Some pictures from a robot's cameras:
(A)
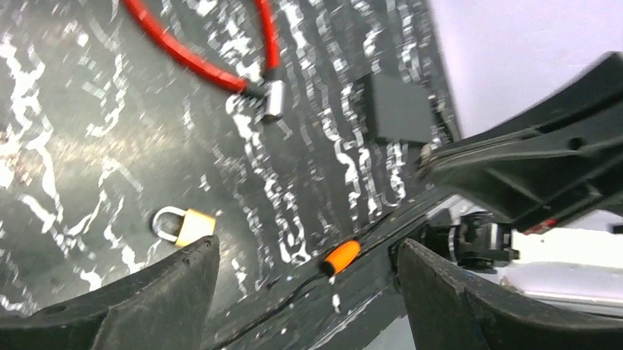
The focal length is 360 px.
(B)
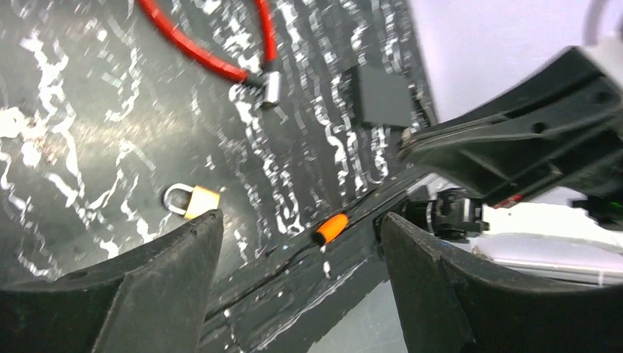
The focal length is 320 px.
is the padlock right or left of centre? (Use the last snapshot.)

left

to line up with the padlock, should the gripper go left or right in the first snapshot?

left

